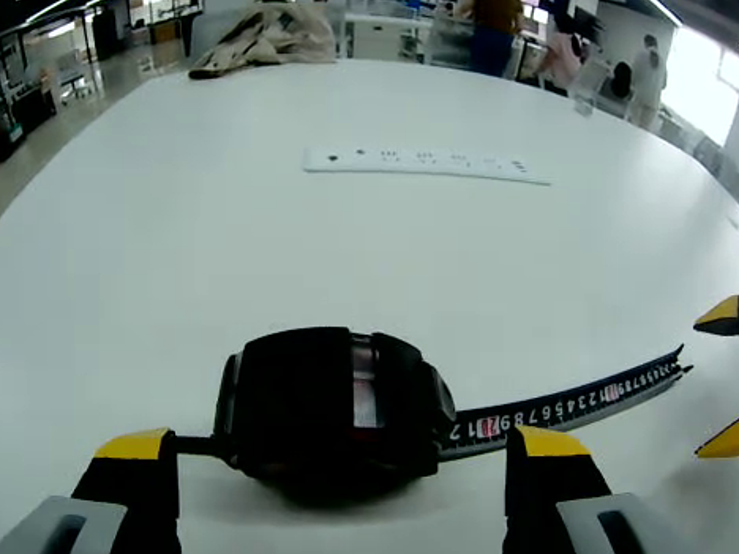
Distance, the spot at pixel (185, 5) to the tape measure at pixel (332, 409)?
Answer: 6217mm.
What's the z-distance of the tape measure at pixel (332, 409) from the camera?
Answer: 87mm.
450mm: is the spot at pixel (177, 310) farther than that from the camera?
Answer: Nope.
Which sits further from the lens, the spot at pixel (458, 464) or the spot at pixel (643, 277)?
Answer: The spot at pixel (643, 277).
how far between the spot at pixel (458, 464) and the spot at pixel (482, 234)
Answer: 192mm.
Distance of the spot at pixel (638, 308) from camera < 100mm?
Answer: Nope.
